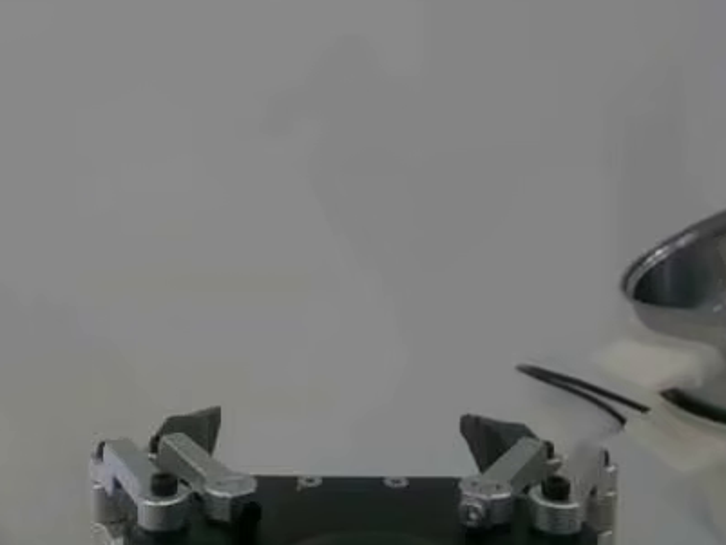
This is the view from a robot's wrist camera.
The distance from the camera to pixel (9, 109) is 23 inches.
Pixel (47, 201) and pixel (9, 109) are 4 inches apart.
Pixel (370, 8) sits 24 inches from the camera.
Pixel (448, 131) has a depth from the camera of 25 inches.
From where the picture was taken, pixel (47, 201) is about 23 inches away.
